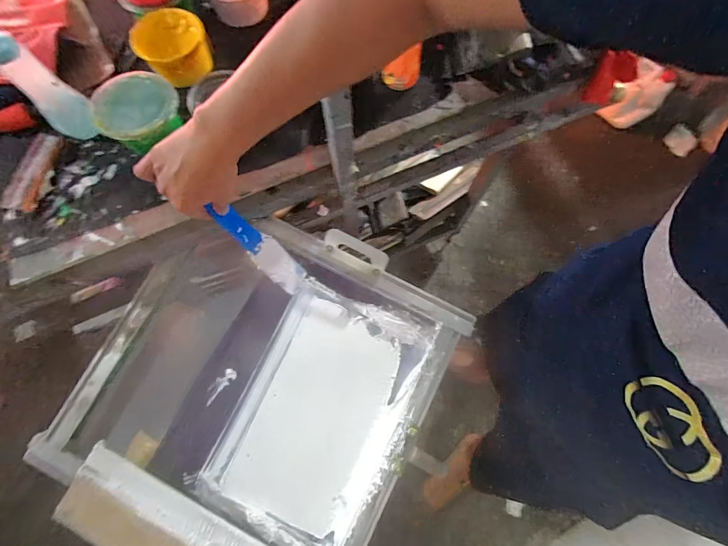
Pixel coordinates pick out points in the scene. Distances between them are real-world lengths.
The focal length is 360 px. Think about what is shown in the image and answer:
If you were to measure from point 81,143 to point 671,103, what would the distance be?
4.733 feet

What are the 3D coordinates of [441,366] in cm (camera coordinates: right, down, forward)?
(12.9, 15.6, 60.0)

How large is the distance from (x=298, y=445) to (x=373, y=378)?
0.165 m

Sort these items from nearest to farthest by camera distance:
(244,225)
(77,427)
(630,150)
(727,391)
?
1. (727,391)
2. (244,225)
3. (77,427)
4. (630,150)

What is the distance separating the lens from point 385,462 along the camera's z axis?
1.849 feet

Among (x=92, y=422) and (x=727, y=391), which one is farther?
(x=92, y=422)

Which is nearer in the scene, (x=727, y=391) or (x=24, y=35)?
(x=727, y=391)

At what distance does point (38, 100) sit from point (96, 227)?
19.8cm

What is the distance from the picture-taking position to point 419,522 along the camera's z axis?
3.711 ft

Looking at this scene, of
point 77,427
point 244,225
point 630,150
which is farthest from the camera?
point 630,150

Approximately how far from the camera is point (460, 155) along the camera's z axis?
721mm

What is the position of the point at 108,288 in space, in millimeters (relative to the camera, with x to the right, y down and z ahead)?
(-448, 27, 630)

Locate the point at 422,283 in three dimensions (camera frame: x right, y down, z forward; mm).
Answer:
(208, 38, 1280)

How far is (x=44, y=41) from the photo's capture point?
0.587m

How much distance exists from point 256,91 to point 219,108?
0.129 ft

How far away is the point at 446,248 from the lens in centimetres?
133.8

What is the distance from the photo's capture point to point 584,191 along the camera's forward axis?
4.296 feet

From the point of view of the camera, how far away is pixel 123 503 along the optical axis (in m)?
0.518

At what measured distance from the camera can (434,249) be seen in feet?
4.372

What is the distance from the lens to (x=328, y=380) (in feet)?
2.038

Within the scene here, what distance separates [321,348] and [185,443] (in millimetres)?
263

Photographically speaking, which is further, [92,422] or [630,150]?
[630,150]

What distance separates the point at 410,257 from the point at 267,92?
3.317 feet
